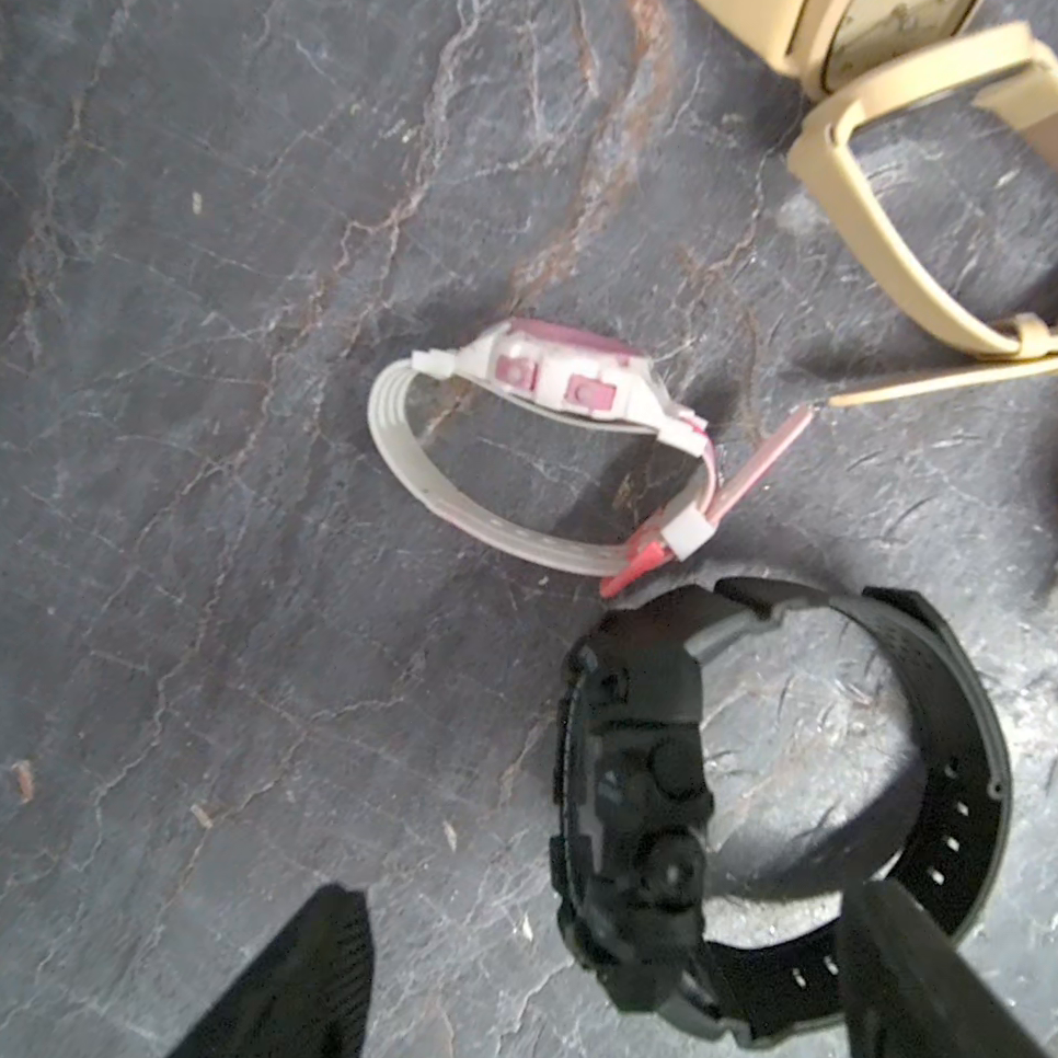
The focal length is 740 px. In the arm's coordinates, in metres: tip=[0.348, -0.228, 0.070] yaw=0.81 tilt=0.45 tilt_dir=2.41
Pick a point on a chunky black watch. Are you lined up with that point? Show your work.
Chunky black watch: at (630, 779)
Going straight down, the gripper lands at: (594, 891)
Offset right in the image ≈ 0.006 m
Offset up in the image ≈ 0.015 m
Image right, in the arm's axes = (cos(yaw), sin(yaw)) = (cos(0.81), sin(0.81)) = (0.689, 0.724)
Image up, in the arm's axes = (-sin(yaw), cos(yaw)) = (-0.724, 0.689)
Move = offset right * image right + offset up * image up = 0.006 * (0.689, 0.724) + 0.015 * (-0.724, 0.689) = (-0.007, 0.015) m
New position = tip + move = (0.348, -0.228) + (-0.007, 0.015) = (0.341, -0.213) m
Distance to move = sqrt((-0.007)^2 + 0.015^2) = 0.017 m
Lined up (within 0.02 m)? 0.017 < 0.02, so yes
